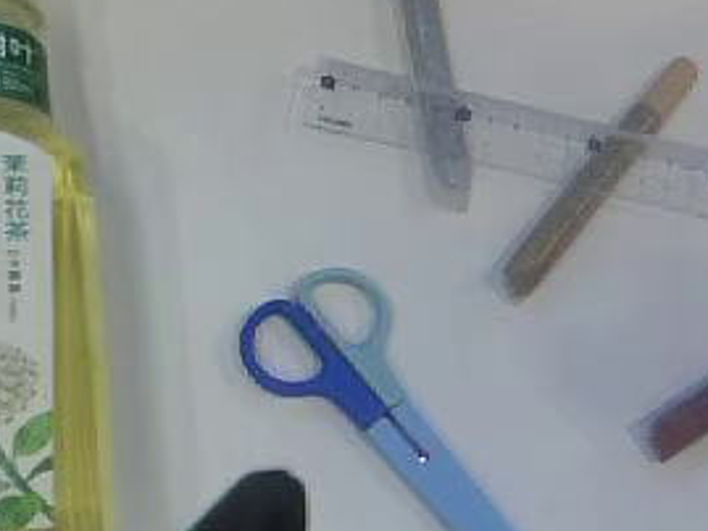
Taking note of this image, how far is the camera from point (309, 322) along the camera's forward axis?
0.44 m

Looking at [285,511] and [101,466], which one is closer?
[285,511]

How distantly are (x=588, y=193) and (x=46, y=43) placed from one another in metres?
0.19

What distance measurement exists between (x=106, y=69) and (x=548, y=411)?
7.78 inches

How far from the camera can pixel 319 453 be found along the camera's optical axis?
1.397ft

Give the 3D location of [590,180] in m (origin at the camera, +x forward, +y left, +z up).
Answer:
(0.470, -0.087, 0.031)

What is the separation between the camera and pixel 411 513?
1.381 ft

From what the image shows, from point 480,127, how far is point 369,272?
0.07m

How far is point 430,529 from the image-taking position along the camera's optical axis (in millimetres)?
420

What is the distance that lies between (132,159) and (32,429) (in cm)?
13.2

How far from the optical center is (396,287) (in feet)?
1.49

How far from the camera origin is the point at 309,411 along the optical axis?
1.414 ft

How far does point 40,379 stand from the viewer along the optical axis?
0.36m

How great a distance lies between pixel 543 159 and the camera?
18.54 inches

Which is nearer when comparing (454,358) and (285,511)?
(285,511)

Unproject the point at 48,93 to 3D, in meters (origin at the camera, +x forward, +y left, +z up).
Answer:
(0.430, 0.096, 0.055)
